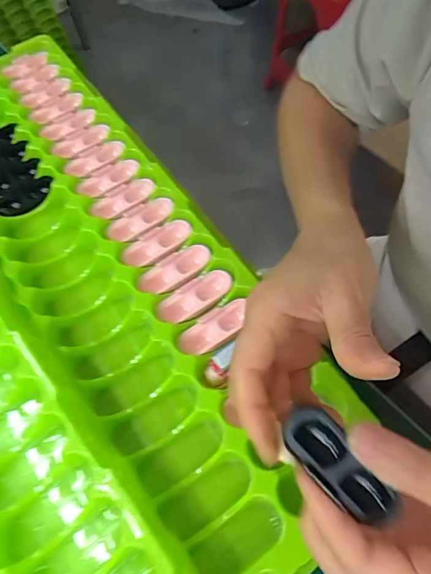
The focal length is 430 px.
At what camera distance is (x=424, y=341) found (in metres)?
0.35

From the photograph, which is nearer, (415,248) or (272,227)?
(415,248)

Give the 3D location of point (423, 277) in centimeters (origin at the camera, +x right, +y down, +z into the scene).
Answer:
(14.9, -0.7, 31.1)

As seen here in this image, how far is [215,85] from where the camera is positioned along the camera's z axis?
71.77 inches

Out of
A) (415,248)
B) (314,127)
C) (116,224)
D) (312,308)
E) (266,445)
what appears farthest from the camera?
(116,224)

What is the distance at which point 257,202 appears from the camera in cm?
141.6

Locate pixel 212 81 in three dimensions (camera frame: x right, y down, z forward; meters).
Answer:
(-0.014, -0.871, 1.830)

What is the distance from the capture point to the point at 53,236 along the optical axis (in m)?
0.40

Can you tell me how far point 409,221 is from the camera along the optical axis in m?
0.30

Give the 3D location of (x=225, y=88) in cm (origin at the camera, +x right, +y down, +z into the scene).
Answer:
(4.3, -84.2, 183.5)

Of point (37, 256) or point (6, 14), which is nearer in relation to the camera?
point (37, 256)

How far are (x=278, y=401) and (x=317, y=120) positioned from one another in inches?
8.83

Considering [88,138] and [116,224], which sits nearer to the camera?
[116,224]

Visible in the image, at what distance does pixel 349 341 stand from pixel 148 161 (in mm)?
279

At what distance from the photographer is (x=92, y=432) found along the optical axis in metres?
0.27

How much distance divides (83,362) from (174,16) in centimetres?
190.2

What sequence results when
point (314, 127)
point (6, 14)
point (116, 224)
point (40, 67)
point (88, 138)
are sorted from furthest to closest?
1. point (6, 14)
2. point (40, 67)
3. point (88, 138)
4. point (116, 224)
5. point (314, 127)

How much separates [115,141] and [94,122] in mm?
42

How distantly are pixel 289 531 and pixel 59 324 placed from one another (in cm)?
22.2

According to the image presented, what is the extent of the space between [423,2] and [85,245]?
0.973 ft

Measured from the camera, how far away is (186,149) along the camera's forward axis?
1.50m

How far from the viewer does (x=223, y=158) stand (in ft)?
4.87

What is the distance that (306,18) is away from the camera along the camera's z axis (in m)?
1.47
